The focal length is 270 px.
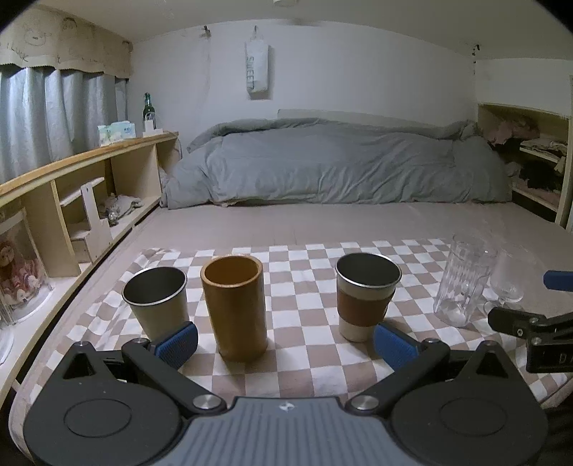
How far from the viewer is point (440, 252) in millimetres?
554

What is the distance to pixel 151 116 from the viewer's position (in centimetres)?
113.7

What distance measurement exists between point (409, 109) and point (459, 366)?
1684 mm

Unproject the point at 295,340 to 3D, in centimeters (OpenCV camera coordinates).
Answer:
(1.1, 10.7, 35.1)

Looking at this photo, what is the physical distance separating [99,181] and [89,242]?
0.591ft

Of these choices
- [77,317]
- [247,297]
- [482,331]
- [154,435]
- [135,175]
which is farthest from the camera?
[135,175]

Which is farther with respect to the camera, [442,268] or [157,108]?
[157,108]

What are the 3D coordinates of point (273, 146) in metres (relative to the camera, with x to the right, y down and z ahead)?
(-0.061, -0.510, 1.123)

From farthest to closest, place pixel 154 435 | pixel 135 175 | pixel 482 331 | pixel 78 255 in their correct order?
pixel 135 175, pixel 78 255, pixel 482 331, pixel 154 435

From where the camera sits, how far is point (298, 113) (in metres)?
1.285

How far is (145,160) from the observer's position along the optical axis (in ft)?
3.339

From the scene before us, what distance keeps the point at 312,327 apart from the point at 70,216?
30.70 inches

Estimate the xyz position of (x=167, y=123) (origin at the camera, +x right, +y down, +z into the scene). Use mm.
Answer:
(-663, -765, 1240)

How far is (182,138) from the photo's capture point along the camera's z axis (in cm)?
129.7

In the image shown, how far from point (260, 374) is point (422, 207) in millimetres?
1061

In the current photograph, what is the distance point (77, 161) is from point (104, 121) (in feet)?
2.339

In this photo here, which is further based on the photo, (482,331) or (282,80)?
(282,80)

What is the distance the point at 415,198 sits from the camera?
1.135 metres

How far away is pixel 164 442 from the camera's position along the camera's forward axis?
0.043 metres

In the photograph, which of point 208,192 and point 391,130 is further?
point 391,130

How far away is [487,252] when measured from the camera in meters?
0.326

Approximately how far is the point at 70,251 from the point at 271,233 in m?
0.603

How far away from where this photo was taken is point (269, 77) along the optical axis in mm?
1183
